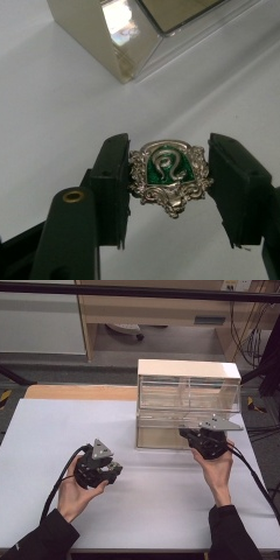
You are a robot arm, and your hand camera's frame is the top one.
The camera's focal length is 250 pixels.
**Question:** Estimate depth: the surface at (109, 213). Reply in plain English.
**Answer:** Maybe 73 millimetres.

**Question:** distance from camera to the small silver crest badge seen at (168, 175)? Reply in plain English.
**Answer:** Approximately 85 millimetres.

**Question:** Depth comparison between the surface at (256, 40) and the surface at (238, 162): which is farther? Reply in plain English.
**Answer:** Probably the surface at (256, 40).

**Question:** If you measured straight from the surface at (238, 162) to the surface at (256, 40) with a ruler, what would you get? Reply in plain English.
**Answer:** Looks like 230 millimetres.

**Question:** For this image, determine the depth of the surface at (264, 27). Reply in plain English.
**Answer:** The surface at (264, 27) sits about 265 millimetres away.

